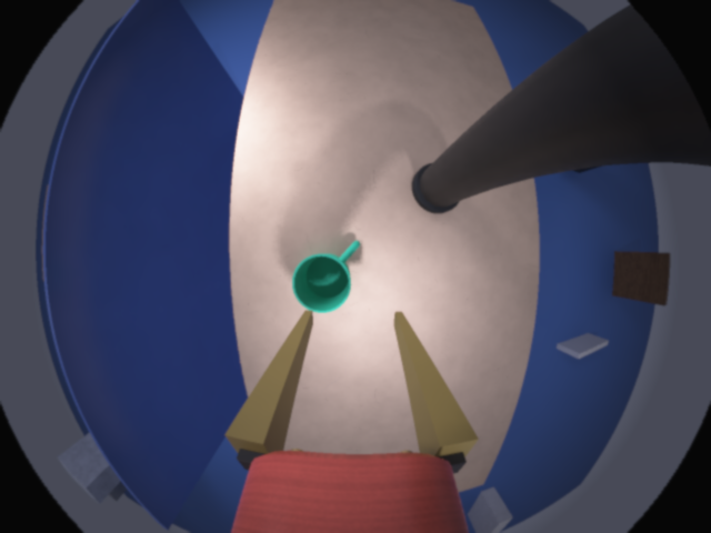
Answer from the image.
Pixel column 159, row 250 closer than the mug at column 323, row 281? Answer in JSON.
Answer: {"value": false}
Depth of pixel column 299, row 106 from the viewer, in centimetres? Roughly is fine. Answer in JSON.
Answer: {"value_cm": 37}
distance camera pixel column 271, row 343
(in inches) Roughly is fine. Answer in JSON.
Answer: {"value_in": 16}
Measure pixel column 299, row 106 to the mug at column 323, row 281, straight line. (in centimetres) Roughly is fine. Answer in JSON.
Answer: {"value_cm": 34}
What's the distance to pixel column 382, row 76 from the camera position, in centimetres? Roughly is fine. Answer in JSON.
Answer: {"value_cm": 37}
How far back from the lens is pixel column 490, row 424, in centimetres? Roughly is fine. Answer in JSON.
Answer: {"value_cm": 42}
